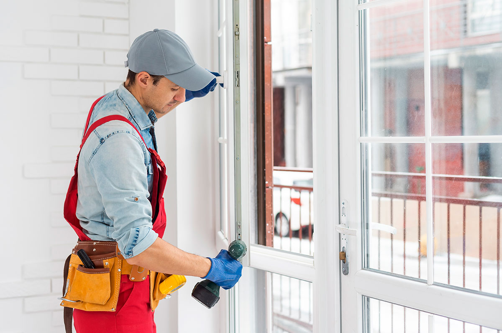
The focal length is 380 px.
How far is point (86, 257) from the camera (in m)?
1.31
